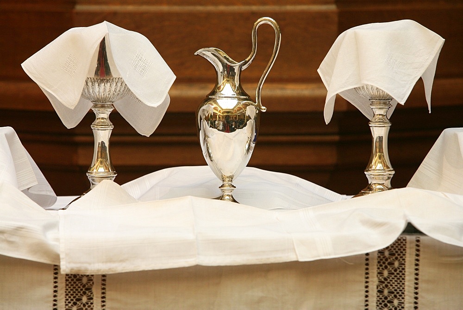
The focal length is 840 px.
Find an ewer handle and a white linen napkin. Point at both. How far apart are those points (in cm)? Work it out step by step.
Ewer handle: pixel (271, 59), depth ≈ 135.7 cm
White linen napkin: pixel (122, 61), depth ≈ 126.4 cm
Offset across the image ≈ 22.9 cm
Depth offset = 135.7 − 126.4 = 9.3 cm
Straight-line distance = √(offset across the image² + depth offset²) = √(22.9² + 9.3²) = 24.7 cm
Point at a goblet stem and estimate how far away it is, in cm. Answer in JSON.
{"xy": [379, 150], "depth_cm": 135.0}
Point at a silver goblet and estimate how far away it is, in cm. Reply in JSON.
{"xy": [101, 109], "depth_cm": 133.8}
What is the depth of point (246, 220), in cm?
114.2
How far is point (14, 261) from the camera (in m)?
1.081
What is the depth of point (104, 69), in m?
1.286
